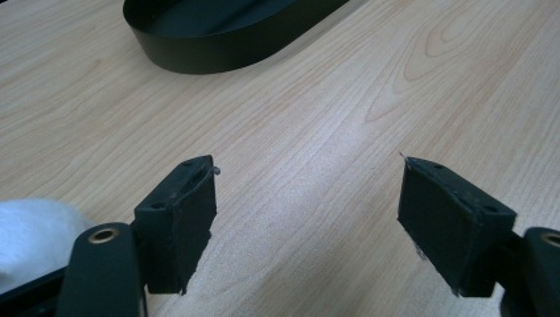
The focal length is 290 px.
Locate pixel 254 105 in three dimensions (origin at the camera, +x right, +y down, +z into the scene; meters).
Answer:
(-0.017, -0.036, 0.192)

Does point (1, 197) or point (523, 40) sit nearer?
point (1, 197)

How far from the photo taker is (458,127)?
0.530 feet

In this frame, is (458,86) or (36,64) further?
(36,64)

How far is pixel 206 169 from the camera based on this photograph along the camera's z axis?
0.094 metres

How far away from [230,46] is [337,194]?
0.423 feet

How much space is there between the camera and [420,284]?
11.9 cm

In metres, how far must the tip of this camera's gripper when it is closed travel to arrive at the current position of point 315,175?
0.043

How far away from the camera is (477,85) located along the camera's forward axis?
178 mm

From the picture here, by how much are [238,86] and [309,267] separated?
13.4 cm

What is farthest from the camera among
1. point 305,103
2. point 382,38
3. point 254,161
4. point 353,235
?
point 382,38

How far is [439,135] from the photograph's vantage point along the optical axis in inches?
6.30

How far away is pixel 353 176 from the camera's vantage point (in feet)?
0.498

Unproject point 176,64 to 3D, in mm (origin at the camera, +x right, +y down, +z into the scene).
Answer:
(-78, -71, 215)

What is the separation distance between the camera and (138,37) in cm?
21.8

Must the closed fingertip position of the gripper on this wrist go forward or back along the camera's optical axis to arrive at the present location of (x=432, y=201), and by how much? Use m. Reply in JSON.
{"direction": "back", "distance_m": 0.034}

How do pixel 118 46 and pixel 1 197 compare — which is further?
pixel 118 46

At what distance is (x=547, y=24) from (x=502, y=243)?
226 millimetres

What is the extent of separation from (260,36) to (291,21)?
2.9 centimetres

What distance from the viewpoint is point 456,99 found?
0.569ft

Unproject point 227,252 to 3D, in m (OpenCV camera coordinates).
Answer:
(-0.025, 0.045, 0.136)

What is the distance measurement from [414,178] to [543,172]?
0.337 feet

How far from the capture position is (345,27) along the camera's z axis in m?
0.231

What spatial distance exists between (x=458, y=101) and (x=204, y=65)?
0.564 feet

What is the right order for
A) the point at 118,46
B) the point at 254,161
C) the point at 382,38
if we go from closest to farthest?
1. the point at 254,161
2. the point at 382,38
3. the point at 118,46

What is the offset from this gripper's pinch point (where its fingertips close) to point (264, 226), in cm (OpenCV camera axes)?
(-1.7, 2.6, 2.8)

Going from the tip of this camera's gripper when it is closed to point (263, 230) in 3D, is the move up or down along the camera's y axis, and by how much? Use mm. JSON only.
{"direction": "down", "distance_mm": 28}
